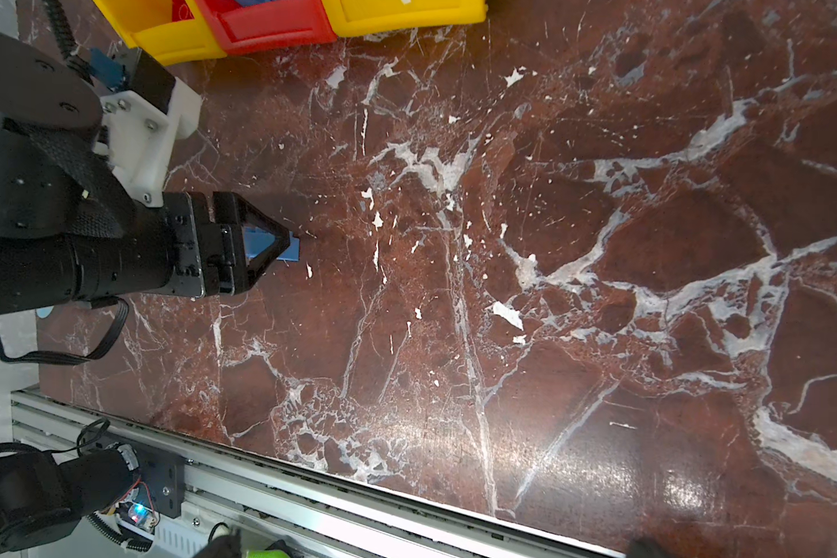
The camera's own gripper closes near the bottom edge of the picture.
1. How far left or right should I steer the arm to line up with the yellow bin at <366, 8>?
Estimate: 3.9 centimeters left.
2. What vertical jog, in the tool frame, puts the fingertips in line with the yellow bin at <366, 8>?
The gripper should go 15.6 centimeters up.
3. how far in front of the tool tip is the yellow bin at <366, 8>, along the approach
28.5 centimeters ahead.
